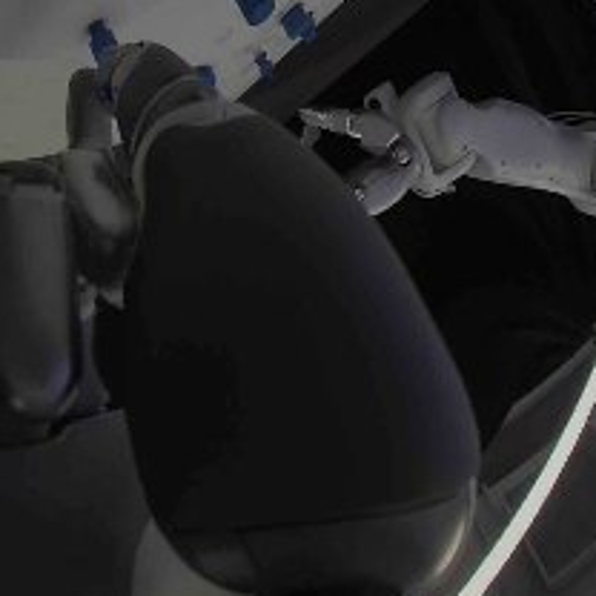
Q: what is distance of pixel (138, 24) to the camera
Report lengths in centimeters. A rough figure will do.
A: about 16 centimeters
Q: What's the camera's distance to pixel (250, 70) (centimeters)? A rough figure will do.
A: about 38 centimeters
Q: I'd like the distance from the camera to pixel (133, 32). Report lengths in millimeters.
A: about 165 millimeters
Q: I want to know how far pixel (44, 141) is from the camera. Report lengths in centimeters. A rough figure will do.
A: about 22 centimeters
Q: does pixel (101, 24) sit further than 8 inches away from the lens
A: no
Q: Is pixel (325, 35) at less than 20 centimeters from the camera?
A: no
